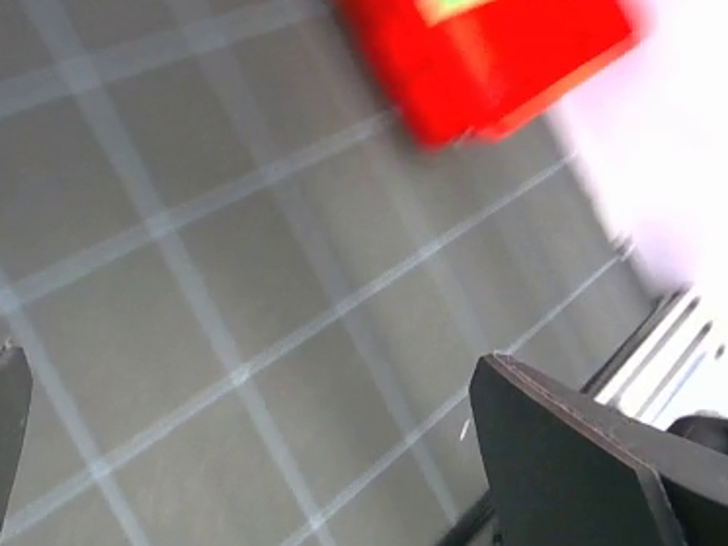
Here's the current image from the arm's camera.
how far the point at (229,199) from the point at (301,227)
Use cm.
6.0 centimetres
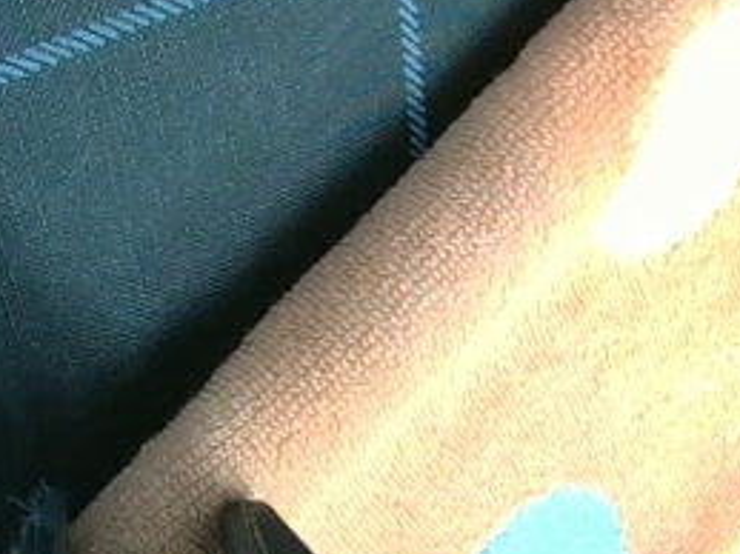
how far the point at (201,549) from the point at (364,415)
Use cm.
2.9 centimetres
